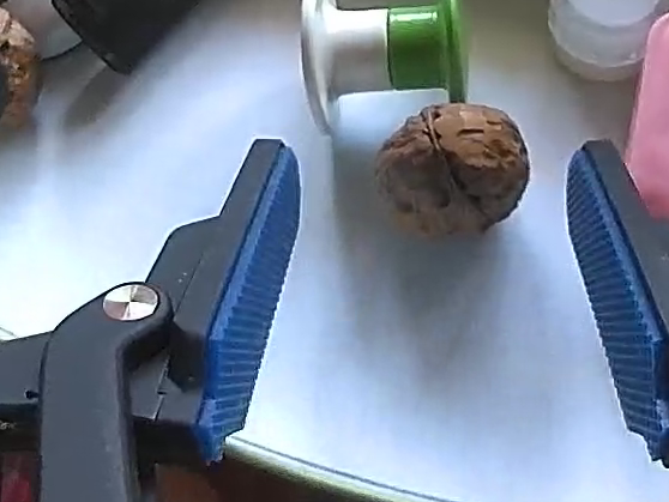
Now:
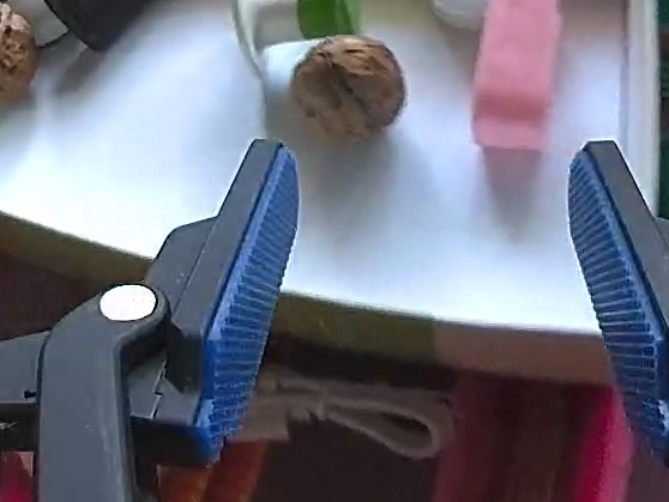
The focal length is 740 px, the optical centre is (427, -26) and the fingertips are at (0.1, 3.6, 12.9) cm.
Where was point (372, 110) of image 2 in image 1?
[488, 209]
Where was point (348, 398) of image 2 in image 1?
out of view
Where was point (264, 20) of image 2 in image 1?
[342, 65]
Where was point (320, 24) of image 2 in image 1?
[416, 73]
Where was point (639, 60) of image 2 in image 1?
out of view
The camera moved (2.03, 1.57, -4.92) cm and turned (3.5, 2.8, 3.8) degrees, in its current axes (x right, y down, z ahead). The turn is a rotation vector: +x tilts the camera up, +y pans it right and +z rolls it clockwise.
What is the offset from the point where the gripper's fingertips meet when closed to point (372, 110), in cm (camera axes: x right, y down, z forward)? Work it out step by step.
Match in image 1: (488, 209)
Lens distortion: small
Without the rotation = (488, 209) rotated by (-3.5, -2.8, -3.8) degrees = (470, 255)
Parallax in y = 255 - 110 = 145 px
Pixels from centre = 255 - (-26) = 281 px
Depth = (focal length * move down - pixels from centre * move ahead) / parallax = (740 * 1.57 - 281 * (-4.92)) / 145 = (1161.8 - (-1382.52)) / 145 = 2544.32 / 145 = 17.5 cm
Right of the camera = (x - centre x) * depth / focal length = (372 - 427) * 17.5 / 740 = -1.3 cm
Down from the camera = (y - centre y) * depth / focal length = (110 - (-26)) * 17.5 / 740 = 3.2 cm
From the fingertips = (right, down, depth) - fingertips = (-1.3, 3.2, 17.5) - (0.1, 3.6, 12.9) = (-1.4, -0.4, 4.6) cm
Is that point where the fingertips would close? no
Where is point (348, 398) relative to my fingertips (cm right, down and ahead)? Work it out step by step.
Match in image 1: out of view, so can't triangulate
Estimated depth: about 13.3 cm
Right of the camera: about -1.6 cm
Down from the camera: about 8.7 cm
From the fingertips = (right, down, depth) - fingertips = (-1.6, 8.7, 13.3) - (0.1, 3.6, 12.9) = (-1.7, 5.1, 0.4) cm
Is that point where the fingertips would close? no
